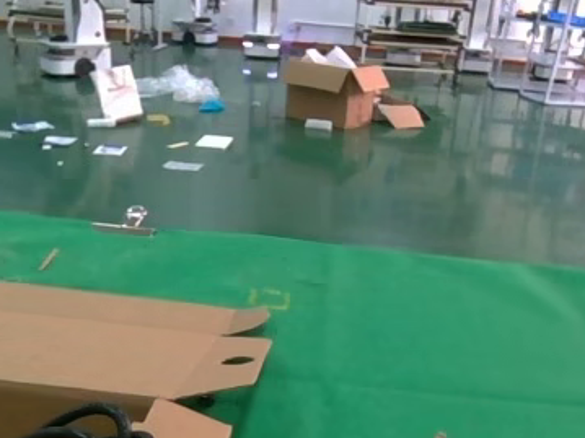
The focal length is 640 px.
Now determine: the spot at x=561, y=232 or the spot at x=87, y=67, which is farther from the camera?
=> Probably the spot at x=87, y=67.
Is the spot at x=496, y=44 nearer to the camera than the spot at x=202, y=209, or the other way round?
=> That would be the spot at x=202, y=209.
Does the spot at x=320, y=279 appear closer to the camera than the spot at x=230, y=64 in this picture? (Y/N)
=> Y
